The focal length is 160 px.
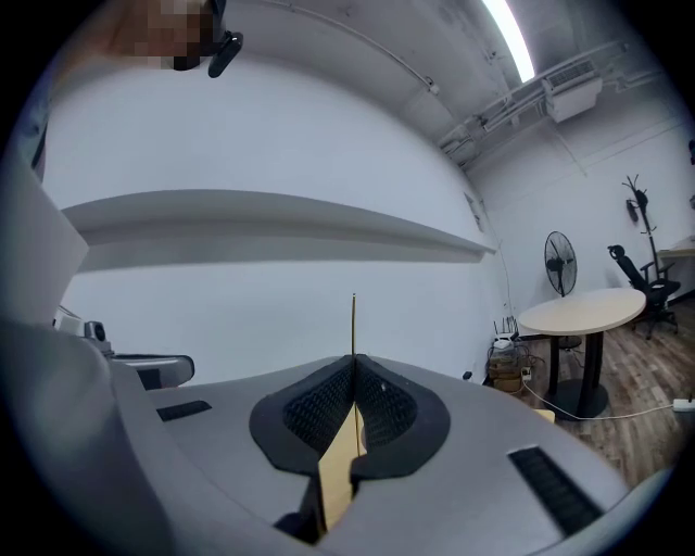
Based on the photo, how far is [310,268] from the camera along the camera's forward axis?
1.961 ft

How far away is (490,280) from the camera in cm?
181.2

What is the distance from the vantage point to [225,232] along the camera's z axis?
0.458 meters

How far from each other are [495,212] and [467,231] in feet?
5.123

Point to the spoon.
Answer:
(353, 320)

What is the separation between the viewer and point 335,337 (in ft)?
1.912

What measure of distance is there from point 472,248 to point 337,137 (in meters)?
1.703

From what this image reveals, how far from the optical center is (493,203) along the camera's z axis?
200.9 cm

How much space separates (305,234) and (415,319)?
0.701 meters

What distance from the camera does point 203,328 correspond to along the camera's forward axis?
14.36 inches

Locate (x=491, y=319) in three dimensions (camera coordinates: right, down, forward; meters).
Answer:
(1.755, 0.553, 1.635)

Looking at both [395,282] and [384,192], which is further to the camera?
[395,282]

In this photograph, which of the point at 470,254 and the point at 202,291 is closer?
the point at 202,291

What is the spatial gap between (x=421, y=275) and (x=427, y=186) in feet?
2.154

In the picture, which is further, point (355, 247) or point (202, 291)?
point (355, 247)

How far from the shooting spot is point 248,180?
0.386 m

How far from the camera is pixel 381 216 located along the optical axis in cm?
67.0

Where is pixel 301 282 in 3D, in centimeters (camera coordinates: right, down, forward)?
(-17.4, 2.6, 56.6)
